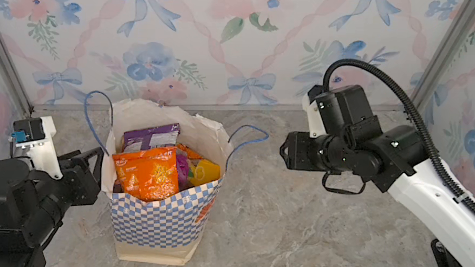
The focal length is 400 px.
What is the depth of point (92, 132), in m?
0.755
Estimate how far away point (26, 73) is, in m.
1.170
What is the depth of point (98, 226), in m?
0.980
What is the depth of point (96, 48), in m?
1.112
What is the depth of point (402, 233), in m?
0.975
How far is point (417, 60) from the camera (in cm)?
113.9
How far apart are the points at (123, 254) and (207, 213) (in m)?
0.244
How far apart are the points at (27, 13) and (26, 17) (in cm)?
1.4
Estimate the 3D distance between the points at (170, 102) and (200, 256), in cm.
52.3
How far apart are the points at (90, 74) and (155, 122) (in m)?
0.356
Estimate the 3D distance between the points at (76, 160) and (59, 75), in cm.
67.4
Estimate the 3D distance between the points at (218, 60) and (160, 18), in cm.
20.6
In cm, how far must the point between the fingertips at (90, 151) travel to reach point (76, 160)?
8.5
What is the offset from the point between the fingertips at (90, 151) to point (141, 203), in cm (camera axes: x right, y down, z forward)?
7.8, 9.3, 5.0
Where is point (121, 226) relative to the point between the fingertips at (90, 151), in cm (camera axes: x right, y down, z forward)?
2.9, 14.7, 12.1
